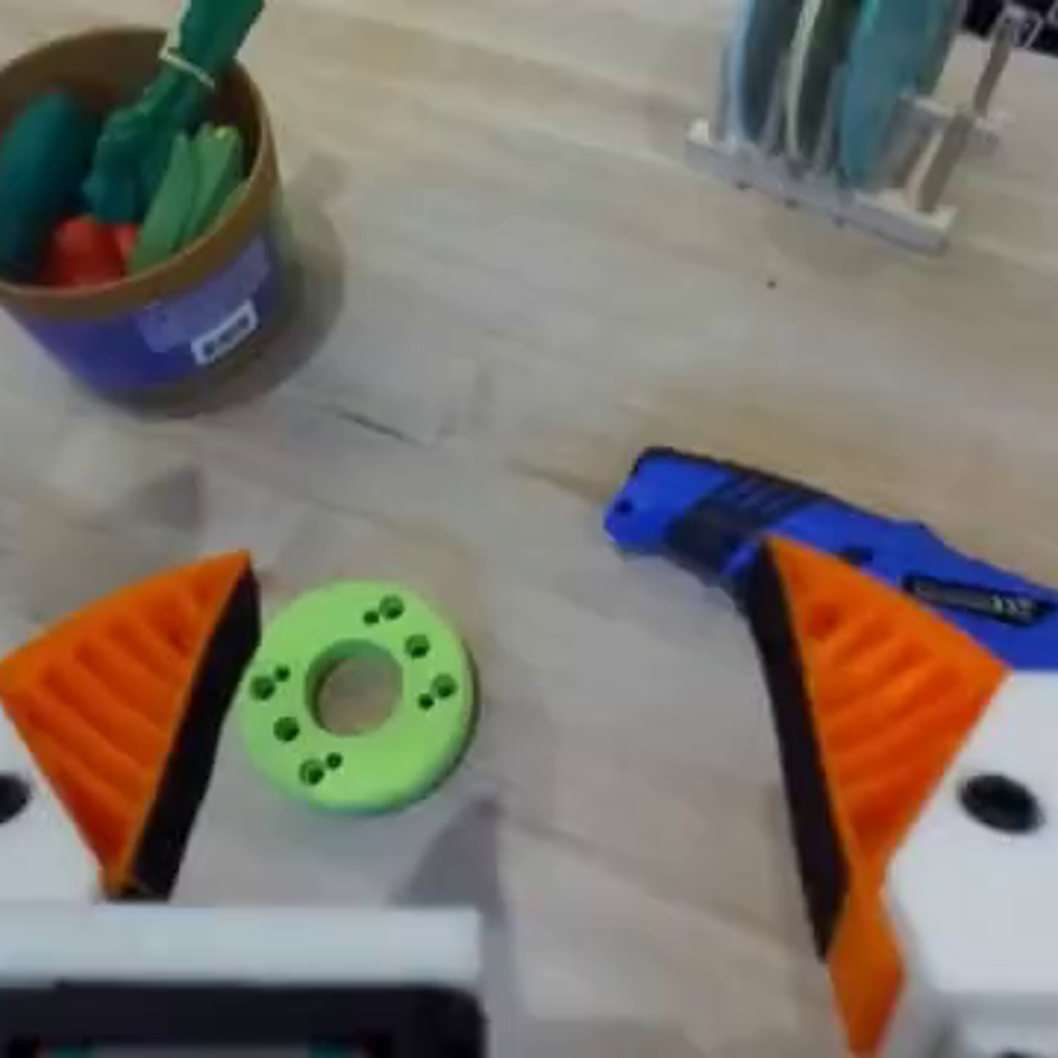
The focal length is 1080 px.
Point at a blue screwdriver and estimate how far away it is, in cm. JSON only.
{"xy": [695, 512], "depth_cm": 40.7}
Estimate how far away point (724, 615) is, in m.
0.425
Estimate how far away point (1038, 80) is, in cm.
52.8
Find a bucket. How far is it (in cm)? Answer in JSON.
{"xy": [160, 333], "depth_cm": 42.4}
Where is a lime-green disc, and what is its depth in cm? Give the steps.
Location: (374, 768)
Edge pixels: (313, 802), (409, 591)
Span in the image = √((409 − 313)² + (802 − 591)²) = 232 px
Physical span ≈ 8.7 cm
Depth = focal length × physical span / span in the image = 1080 × 8.7 / 232 = 40.5 cm
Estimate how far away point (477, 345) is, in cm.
48.7
